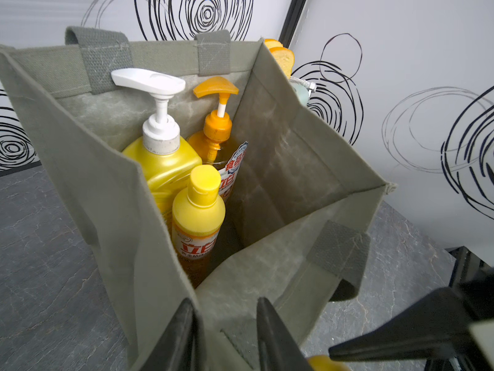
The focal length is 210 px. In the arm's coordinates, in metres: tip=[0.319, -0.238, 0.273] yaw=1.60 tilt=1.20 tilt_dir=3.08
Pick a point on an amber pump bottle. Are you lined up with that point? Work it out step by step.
Amber pump bottle: pixel (215, 135)
Where the gripper would land if lowered straight down: (184, 356)
Offset right in the picture ≈ 0.001 m
Offset up in the picture ≈ 0.194 m
Picture right, in the arm's axes = (cos(yaw), sin(yaw)) = (cos(1.60), sin(1.60)) = (-0.029, 1.000)
Picture up, in the arm's axes = (-sin(yaw), cos(yaw)) = (-1.000, -0.029)
Move = offset right × picture right + offset up × picture up = 0.001 × (-0.029, 1.000) + 0.194 × (-1.000, -0.029) = (-0.194, -0.005) m
Goal = tip + move = (0.319, -0.238) + (-0.194, -0.005) = (0.125, -0.243) m
Length of the move = √((-0.194)² + (-0.005)²) = 0.194 m
Lined up (within 0.02 m)? 0.194 ≥ 0.02, so no
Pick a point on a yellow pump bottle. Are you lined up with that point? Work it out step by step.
Yellow pump bottle: pixel (164, 160)
Where the gripper would land if lowered straight down: (184, 356)
Offset right in the picture ≈ -0.051 m
Offset up in the picture ≈ 0.131 m
Picture right, in the arm's axes = (cos(yaw), sin(yaw)) = (cos(1.60), sin(1.60)) = (-0.029, 1.000)
Picture up, in the arm's axes = (-sin(yaw), cos(yaw)) = (-1.000, -0.029)
Move = offset right × picture right + offset up × picture up = -0.051 × (-0.029, 1.000) + 0.131 × (-1.000, -0.029) = (-0.130, -0.055) m
Goal = tip + move = (0.319, -0.238) + (-0.130, -0.055) = (0.189, -0.293) m
Length of the move = √((-0.130)² + (-0.055)²) = 0.141 m
Lined up (within 0.02 m)? 0.141 ≥ 0.02, so no
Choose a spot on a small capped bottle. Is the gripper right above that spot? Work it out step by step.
Small capped bottle: pixel (198, 212)
Where the gripper would land if lowered straight down: (184, 356)
Offset right in the picture ≈ -0.013 m, ignoring height (the point only appears right of the landing spot because of the viewpoint)
Offset up in the picture ≈ 0.085 m
Picture right, in the arm's axes = (cos(yaw), sin(yaw)) = (cos(1.60), sin(1.60)) = (-0.029, 1.000)
Picture up, in the arm's axes = (-sin(yaw), cos(yaw)) = (-1.000, -0.029)
Move = offset right × picture right + offset up × picture up = -0.013 × (-0.029, 1.000) + 0.085 × (-1.000, -0.029) = (-0.085, -0.015) m
Goal = tip + move = (0.319, -0.238) + (-0.085, -0.015) = (0.234, -0.253) m
Length of the move = √((-0.085)² + (-0.015)²) = 0.086 m
Lined up (within 0.02 m)? 0.086 ≥ 0.02, so no
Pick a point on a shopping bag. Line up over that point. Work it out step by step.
Shopping bag: pixel (299, 179)
Where the gripper would land if lowered straight down: (184, 356)
Offset right in the picture ≈ 0.098 m
Offset up in the picture ≈ 0.136 m
Picture right, in the arm's axes = (cos(yaw), sin(yaw)) = (cos(1.60), sin(1.60)) = (-0.029, 1.000)
Picture up, in the arm's axes = (-sin(yaw), cos(yaw)) = (-1.000, -0.029)
Move = offset right × picture right + offset up × picture up = 0.098 × (-0.029, 1.000) + 0.136 × (-1.000, -0.029) = (-0.139, 0.094) m
Goal = tip + move = (0.319, -0.238) + (-0.139, 0.094) = (0.180, -0.144) m
Length of the move = √((-0.139)² + 0.094²) = 0.168 m
Already lined up (within 0.02 m)? 0.168 ≥ 0.02, so no
